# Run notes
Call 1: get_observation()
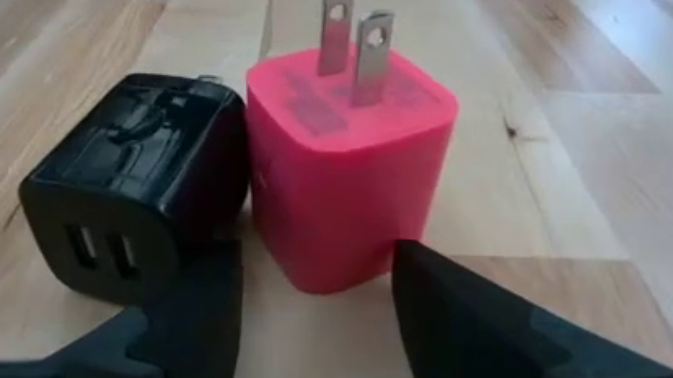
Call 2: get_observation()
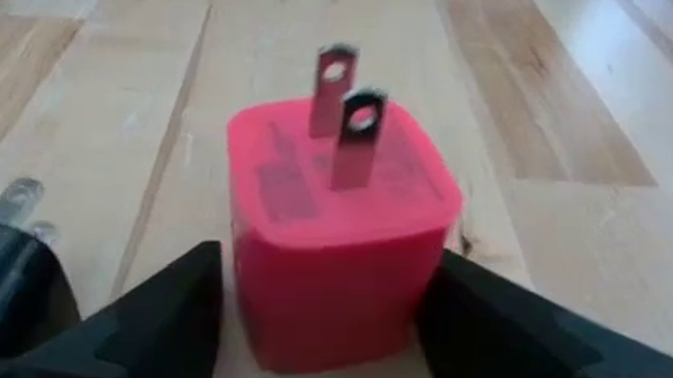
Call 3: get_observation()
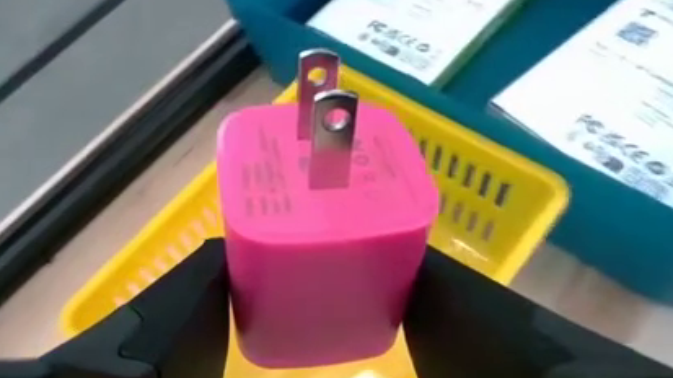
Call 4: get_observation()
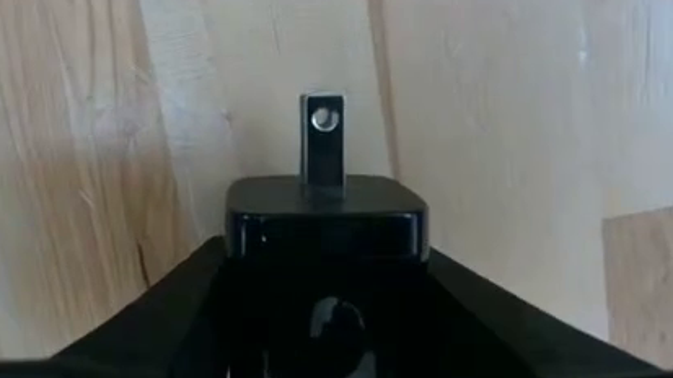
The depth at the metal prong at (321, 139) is 9.0 cm.
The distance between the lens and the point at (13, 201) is 9.3 cm.
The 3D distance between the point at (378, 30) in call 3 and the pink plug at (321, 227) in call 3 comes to 23.0 cm.
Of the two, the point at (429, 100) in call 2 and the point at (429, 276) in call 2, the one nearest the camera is the point at (429, 276) in call 2.
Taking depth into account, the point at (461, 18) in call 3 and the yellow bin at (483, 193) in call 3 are 12.0 cm apart.
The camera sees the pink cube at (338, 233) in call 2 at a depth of 7.5 cm.
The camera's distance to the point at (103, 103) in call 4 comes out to 9.3 cm.
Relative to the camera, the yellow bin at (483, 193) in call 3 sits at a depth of 21.0 cm.
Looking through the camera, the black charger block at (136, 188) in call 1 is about 8.4 cm away.
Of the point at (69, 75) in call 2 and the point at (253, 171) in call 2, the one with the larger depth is the point at (69, 75) in call 2.
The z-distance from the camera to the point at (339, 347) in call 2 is 9.6 cm.
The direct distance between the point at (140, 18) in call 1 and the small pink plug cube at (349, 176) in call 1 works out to 16.0 cm.
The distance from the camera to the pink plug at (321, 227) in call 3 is 8.0 cm.
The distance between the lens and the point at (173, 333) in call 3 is 6.6 cm.
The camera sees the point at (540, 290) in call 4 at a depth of 11.7 cm.
